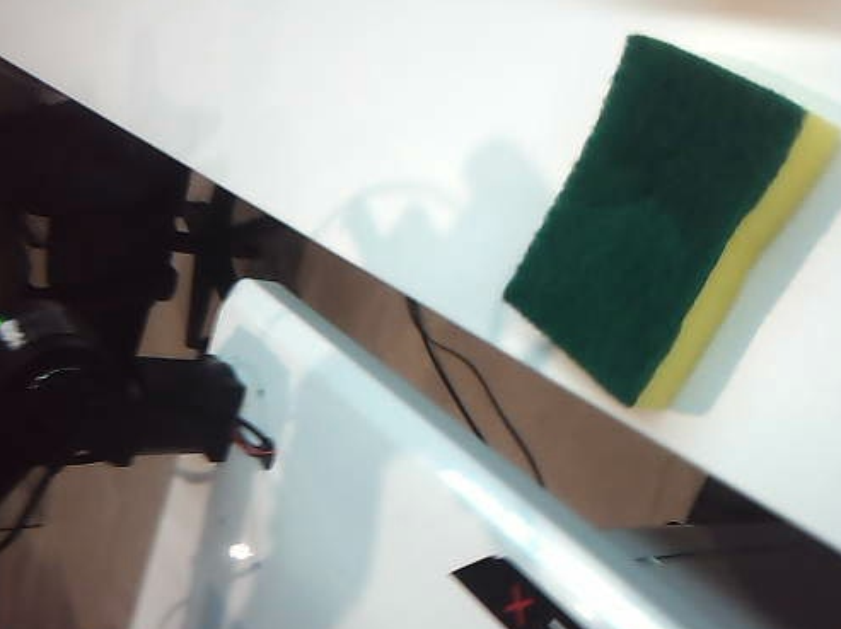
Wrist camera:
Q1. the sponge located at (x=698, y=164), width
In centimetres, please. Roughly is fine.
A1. 7 cm

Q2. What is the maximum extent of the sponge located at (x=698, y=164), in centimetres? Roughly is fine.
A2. 10 cm

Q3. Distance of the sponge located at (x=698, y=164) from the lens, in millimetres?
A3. 240 mm

